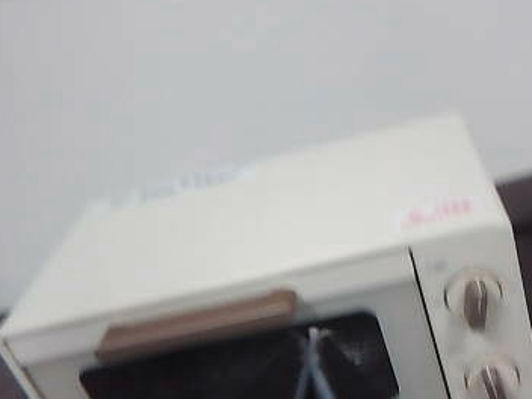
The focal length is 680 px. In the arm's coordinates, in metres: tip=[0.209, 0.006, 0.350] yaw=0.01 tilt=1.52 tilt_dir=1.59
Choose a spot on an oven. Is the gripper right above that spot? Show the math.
Oven: pixel (275, 268)
Going straight down, the gripper lands: below the picture
Gap right in the picture ≈ -0.056 m
Gap up in the picture ≈ 0.282 m
Picture right, in the arm's axes = (cos(yaw), sin(yaw)) = (cos(0.01), sin(0.01)) = (1.000, 0.010)
Picture up, in the arm's axes = (-sin(yaw), cos(yaw)) = (-0.010, 1.000)
Move = gap right × picture right + gap up × picture up = -0.056 × (1.000, 0.010) + 0.282 × (-0.010, 1.000) = (-0.059, 0.281) m
New position = tip + move = (0.209, 0.006) + (-0.059, 0.281) = (0.150, 0.287) m
Distance to move = √((-0.059)² + 0.281²) = 0.287 m
Lined up (within 0.02 m)? 0.287 ≥ 0.02, so no
